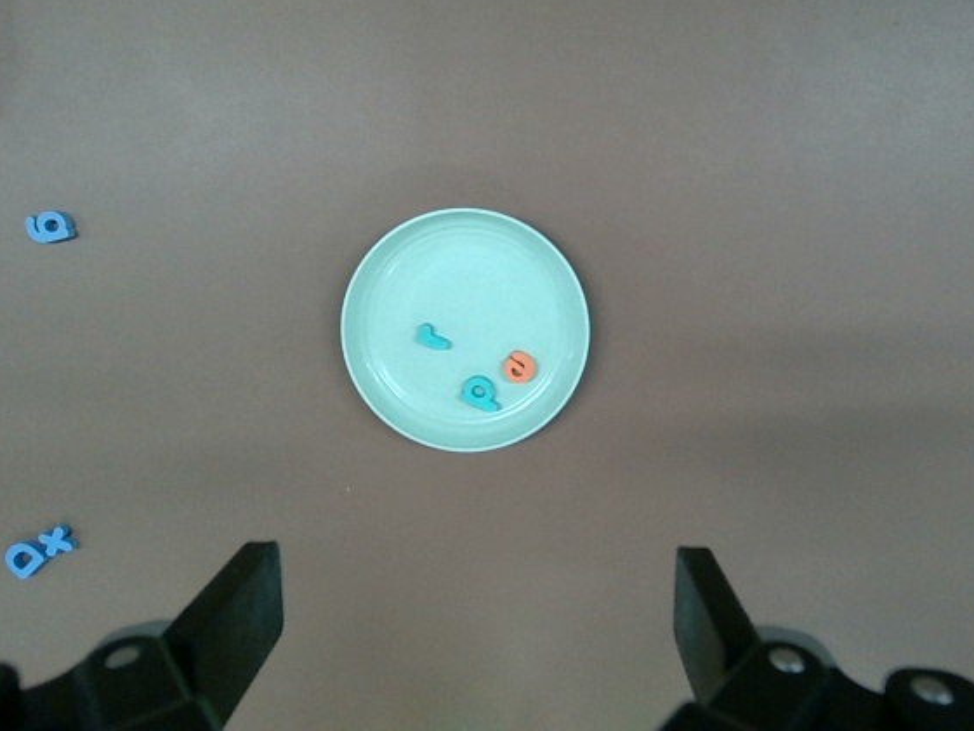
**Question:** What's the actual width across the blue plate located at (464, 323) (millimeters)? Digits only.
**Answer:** 200

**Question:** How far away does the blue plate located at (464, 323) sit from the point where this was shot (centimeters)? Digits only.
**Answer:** 55.7

